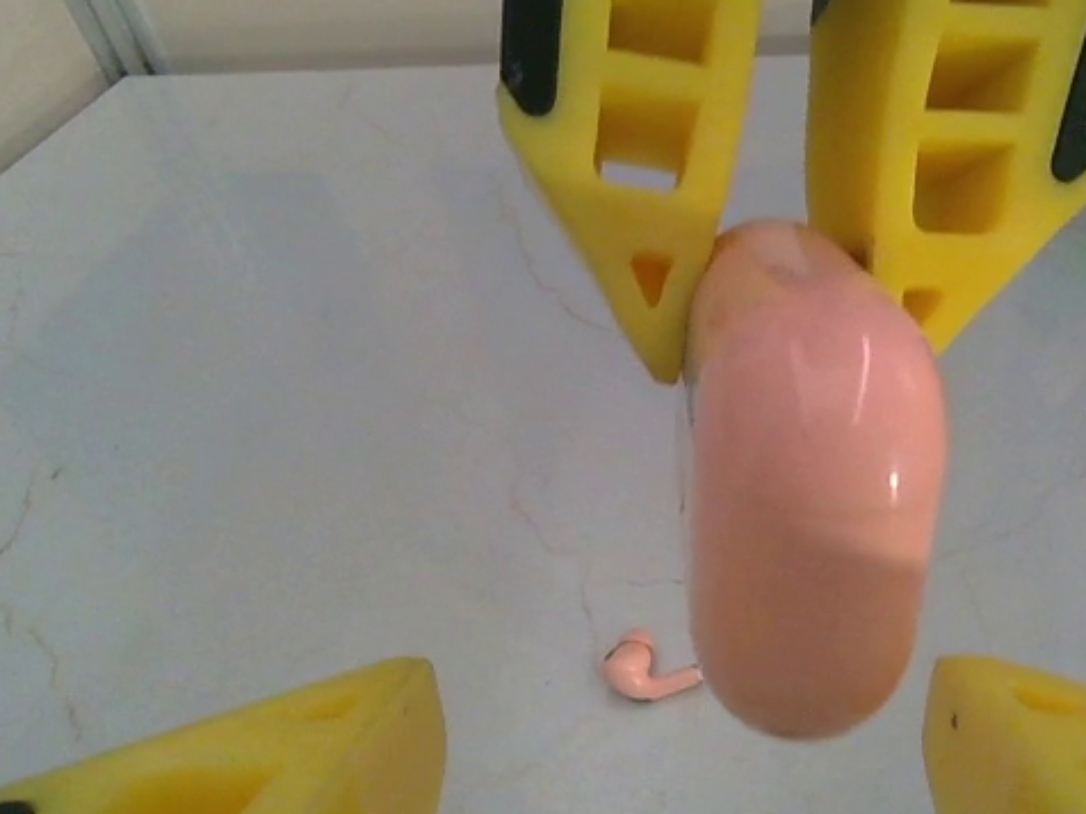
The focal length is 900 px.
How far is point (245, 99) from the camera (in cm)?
66.5
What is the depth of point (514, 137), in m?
0.09
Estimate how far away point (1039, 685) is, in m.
0.08
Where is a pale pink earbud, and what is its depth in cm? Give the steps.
Pixel: (633, 671)
Endpoints: (611, 650), (678, 693)
Size in the image = √((678 − 611)² + (693 − 650)²) = 80 px
True size ≈ 2.6 cm
Depth = focal length × true size / size in the image = 900 × 2.6 / 80 = 29.2 cm
